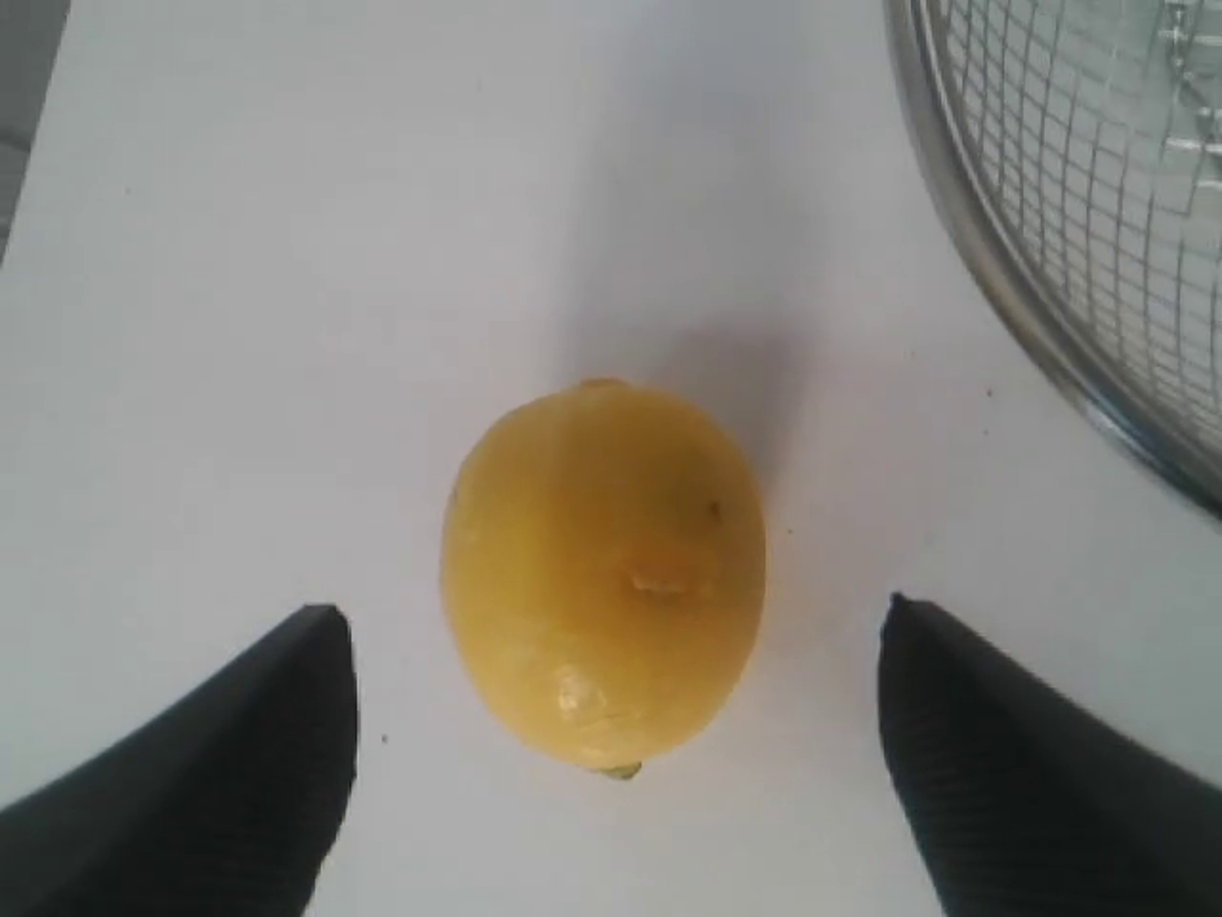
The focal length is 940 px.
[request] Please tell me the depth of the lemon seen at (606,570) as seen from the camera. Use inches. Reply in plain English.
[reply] The lemon seen at (606,570) has a depth from the camera of 6 inches.
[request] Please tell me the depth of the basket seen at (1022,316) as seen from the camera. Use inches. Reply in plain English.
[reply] The basket seen at (1022,316) has a depth from the camera of 5 inches.
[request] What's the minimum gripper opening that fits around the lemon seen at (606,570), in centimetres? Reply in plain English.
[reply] The lemon seen at (606,570) is roughly 6 centimetres across.
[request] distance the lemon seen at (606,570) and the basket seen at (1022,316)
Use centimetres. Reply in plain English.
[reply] The distance from the lemon seen at (606,570) to the basket seen at (1022,316) is 7 centimetres.
